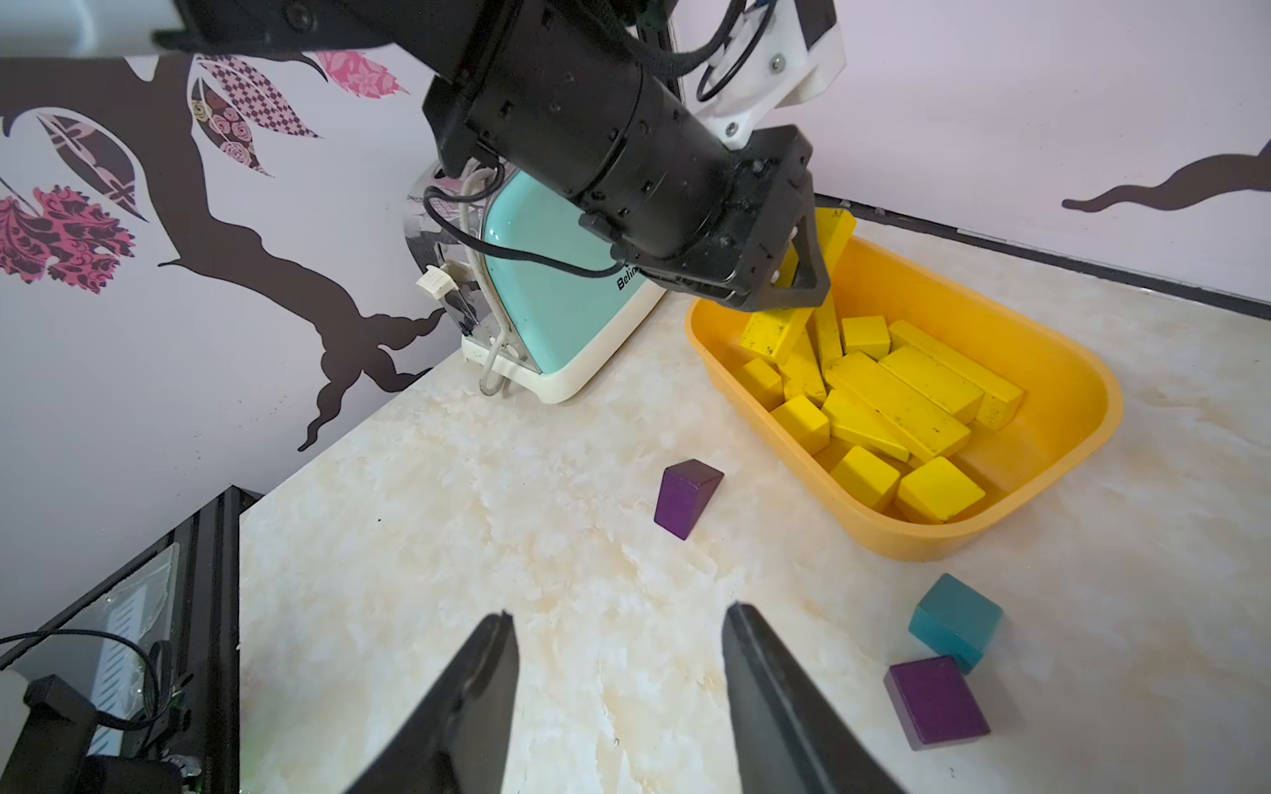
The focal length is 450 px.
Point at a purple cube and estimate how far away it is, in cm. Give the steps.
Pixel: (937, 709)
Edges: (898, 717), (968, 688)
Apparent size = √((968 − 898)² + (717 − 688)²) = 76 px
Real size ≈ 3.4 cm
Depth = focal length × real size / apparent size = 450 × 3.4 / 76 = 20.1 cm
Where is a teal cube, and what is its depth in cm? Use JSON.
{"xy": [955, 621], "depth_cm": 22.1}
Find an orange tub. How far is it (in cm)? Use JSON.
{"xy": [1017, 458], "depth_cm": 28.5}
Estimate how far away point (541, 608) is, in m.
0.323
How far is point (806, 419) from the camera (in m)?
0.317
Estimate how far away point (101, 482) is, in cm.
46.5
